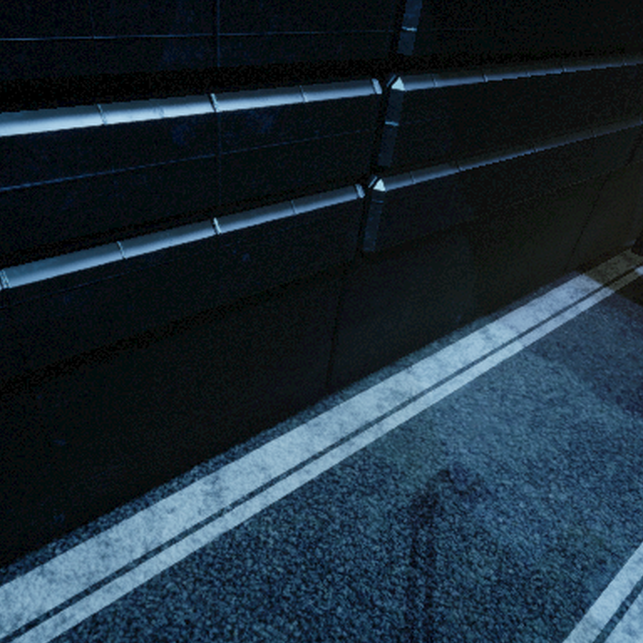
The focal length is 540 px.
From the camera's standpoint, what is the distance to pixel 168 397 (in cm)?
514

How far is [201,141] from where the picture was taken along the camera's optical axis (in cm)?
369

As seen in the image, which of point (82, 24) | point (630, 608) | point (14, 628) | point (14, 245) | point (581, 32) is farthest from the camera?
point (581, 32)

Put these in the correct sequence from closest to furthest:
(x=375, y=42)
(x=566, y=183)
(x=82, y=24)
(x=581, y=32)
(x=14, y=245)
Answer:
(x=82, y=24), (x=14, y=245), (x=375, y=42), (x=581, y=32), (x=566, y=183)

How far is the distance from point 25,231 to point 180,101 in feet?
4.12

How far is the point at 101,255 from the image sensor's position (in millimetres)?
3710

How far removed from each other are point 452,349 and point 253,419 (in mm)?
3544

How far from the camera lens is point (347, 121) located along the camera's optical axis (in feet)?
14.5

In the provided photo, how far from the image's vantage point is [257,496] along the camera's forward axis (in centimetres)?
584

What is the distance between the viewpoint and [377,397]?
7.25m

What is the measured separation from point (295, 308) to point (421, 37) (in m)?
2.74

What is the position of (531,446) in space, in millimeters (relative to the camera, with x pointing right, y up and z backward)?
(2726, -1620, -6842)

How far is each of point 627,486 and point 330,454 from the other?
3.69m

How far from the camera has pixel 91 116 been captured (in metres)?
3.19

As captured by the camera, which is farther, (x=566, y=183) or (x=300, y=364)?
(x=566, y=183)

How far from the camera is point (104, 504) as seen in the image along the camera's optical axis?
5384 millimetres

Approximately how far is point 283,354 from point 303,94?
2.81 metres

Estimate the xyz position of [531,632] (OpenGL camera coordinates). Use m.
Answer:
(2.00, -2.95, -4.98)

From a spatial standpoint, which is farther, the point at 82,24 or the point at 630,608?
the point at 630,608

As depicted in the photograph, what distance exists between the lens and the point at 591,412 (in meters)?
7.46

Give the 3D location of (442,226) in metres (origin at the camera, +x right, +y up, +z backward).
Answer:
(1.42, 1.10, -6.23)

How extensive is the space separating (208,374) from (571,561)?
432 centimetres

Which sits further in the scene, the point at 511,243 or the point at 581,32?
the point at 511,243
